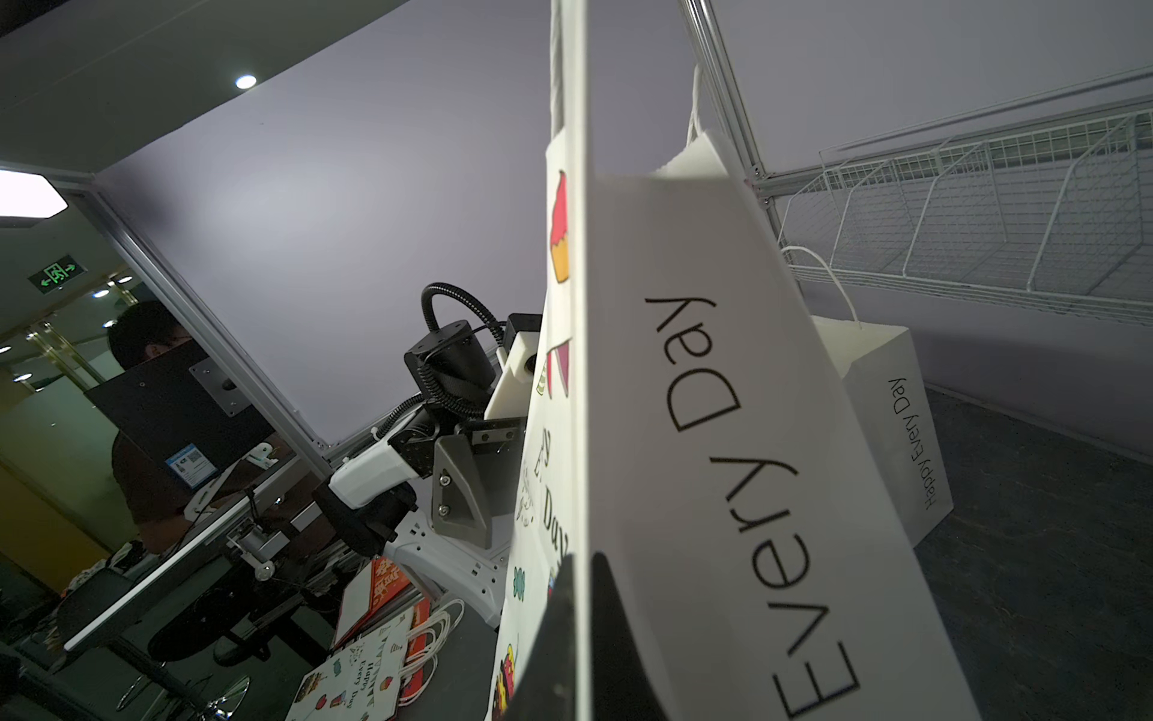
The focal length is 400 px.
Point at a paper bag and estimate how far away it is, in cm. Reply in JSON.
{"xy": [871, 351], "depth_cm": 45.0}
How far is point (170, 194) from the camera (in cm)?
64.0
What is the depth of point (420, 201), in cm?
72.7
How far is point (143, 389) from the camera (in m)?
0.71
